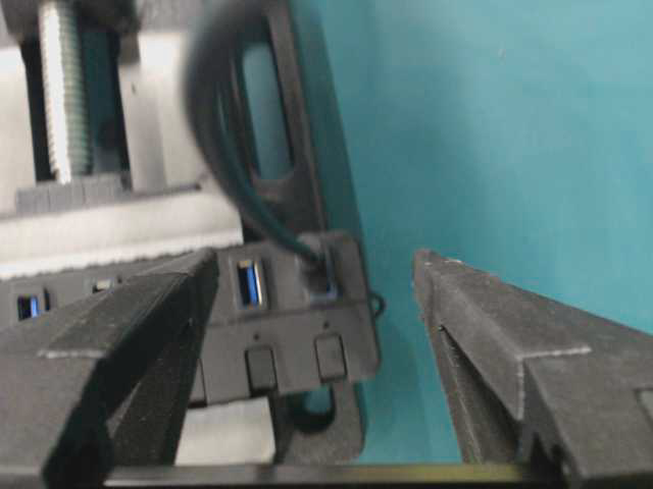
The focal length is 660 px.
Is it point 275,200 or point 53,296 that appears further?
point 275,200

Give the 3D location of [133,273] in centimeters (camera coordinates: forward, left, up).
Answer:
(19.4, 5.5, -0.6)

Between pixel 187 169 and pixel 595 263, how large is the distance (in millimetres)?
162

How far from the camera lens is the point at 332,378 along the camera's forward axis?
7.59 inches

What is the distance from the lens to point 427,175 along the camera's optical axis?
265 millimetres

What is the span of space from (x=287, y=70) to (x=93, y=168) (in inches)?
3.44

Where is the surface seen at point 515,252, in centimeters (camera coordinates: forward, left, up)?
(26.1, -7.6, 0.0)

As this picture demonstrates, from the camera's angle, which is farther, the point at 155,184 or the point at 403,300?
the point at 403,300

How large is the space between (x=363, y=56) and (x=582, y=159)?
0.325ft

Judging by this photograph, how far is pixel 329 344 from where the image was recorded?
0.636 feet

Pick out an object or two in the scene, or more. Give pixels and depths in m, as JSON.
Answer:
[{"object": "USB", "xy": [321, 267], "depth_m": 0.195}]

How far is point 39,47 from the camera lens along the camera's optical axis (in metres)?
0.241

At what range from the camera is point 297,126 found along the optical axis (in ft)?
0.836

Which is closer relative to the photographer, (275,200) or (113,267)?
(113,267)

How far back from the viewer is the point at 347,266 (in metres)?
0.199

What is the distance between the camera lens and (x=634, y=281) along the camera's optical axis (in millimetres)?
262

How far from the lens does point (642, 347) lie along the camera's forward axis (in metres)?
0.090

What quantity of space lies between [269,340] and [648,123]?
19.1 cm
